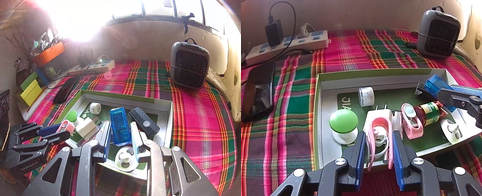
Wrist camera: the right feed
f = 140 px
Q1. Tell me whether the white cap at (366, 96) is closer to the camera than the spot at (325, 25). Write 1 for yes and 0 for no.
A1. 1

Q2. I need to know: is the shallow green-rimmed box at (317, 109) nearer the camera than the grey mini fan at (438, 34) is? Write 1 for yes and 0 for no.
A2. 1

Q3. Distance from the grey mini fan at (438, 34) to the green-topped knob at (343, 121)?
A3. 12.4in

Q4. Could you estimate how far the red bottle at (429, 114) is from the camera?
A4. 6.5in

